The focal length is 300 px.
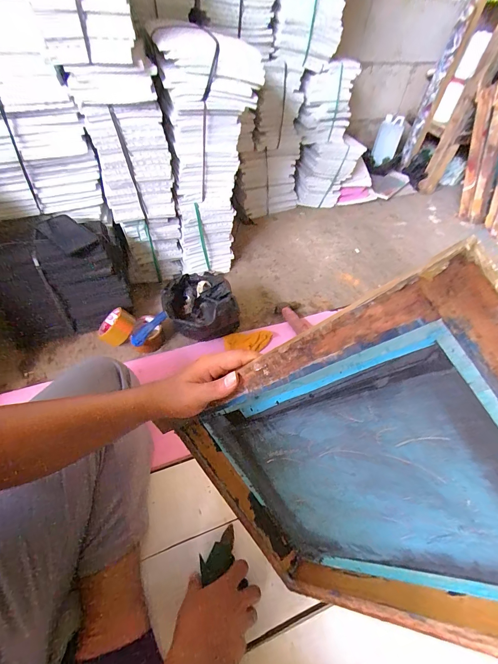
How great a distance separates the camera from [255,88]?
2.143 feet

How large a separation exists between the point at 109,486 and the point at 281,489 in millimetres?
279

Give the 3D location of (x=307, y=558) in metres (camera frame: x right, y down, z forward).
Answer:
(0.091, 0.351, 0.471)

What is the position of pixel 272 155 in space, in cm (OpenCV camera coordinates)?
(8.2, -61.2, 105.5)

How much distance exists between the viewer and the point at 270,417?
1.289 feet

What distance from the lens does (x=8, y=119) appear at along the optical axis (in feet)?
2.019

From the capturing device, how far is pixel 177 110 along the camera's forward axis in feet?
2.104

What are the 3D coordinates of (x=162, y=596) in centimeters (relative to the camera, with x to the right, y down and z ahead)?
(-13.5, 41.3, 47.4)

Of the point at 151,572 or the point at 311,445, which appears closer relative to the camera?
the point at 311,445

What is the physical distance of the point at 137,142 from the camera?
66.1 cm

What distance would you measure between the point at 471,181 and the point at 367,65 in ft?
1.858

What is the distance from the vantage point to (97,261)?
0.721 meters

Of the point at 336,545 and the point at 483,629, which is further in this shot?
the point at 336,545

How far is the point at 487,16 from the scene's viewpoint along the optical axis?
937 mm

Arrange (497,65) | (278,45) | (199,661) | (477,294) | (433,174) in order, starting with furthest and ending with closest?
(433,174)
(497,65)
(278,45)
(199,661)
(477,294)

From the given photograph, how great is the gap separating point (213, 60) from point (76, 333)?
2.262ft

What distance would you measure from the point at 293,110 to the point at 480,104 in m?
0.639

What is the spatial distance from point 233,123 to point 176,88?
146mm

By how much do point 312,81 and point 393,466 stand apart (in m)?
1.064

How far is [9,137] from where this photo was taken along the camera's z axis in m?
0.640

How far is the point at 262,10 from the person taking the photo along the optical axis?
0.724 meters

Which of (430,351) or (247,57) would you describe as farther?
(247,57)

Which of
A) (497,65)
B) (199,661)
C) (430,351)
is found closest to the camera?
(430,351)
